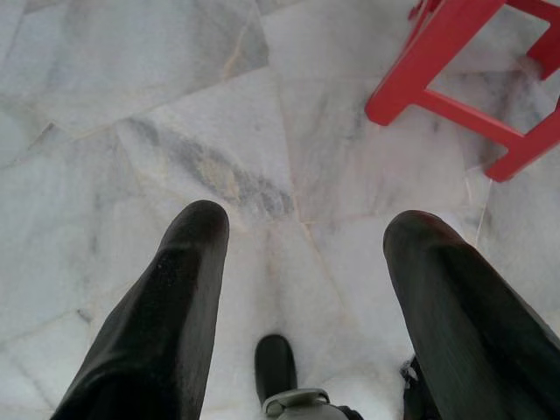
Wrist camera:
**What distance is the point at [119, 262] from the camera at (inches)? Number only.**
25.2

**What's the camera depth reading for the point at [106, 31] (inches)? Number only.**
30.2

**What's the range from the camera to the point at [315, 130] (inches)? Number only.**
28.5

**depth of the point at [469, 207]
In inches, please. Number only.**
27.7

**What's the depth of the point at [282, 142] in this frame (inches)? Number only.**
28.1

